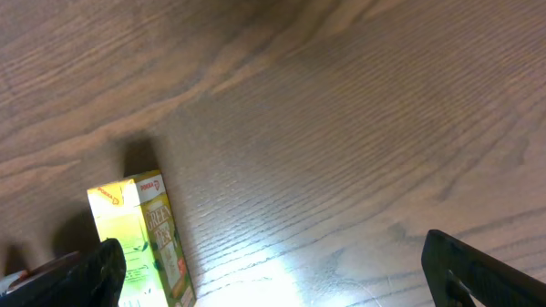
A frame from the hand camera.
How far does the surface at (x=149, y=254) lie from the point of view of this shot?
Options: 221 mm | 406 mm | 747 mm | 1375 mm
221 mm
From where this photo was taken, how far away is the surface at (x=363, y=165)?
Options: 270 mm | 534 mm
270 mm
Depth to the surface at (x=221, y=16), please.
Options: 576 mm | 264 mm
264 mm
Kindly provide the distance between the surface at (x=363, y=165) and the surface at (x=149, y=254).
Options: 338 mm | 193 mm
193 mm
